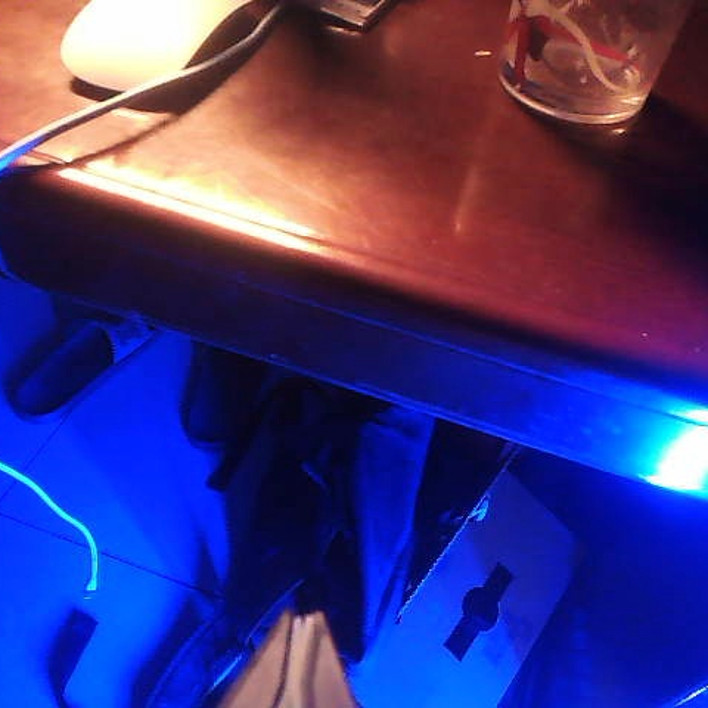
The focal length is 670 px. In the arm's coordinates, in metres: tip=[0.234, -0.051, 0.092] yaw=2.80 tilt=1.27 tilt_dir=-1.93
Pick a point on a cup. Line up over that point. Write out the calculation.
Cup: at (583, 59)
Where the gripper would land: below the picture
Error right in the picture ≈ 0.100 m
Error up in the picture ≈ 0.260 m
Picture right, in the arm's axes = (cos(yaw), sin(yaw)) = (cos(2.80), sin(2.80)) = (-0.942, 0.335)
Picture up, in the arm's axes = (-sin(yaw), cos(yaw)) = (-0.335, -0.942)
Move = error right × picture right + error up × picture up = 0.100 × (-0.942, 0.335) + 0.260 × (-0.335, -0.942) = (-0.181, -0.211) m
Target = tip + move = (0.234, -0.051) + (-0.181, -0.211) = (0.053, -0.262) m
Distance to move = √((-0.181)² + (-0.211)²) = 0.278 m
Lined up to begin with (within 0.02 m)? 0.278 ≥ 0.02, so no
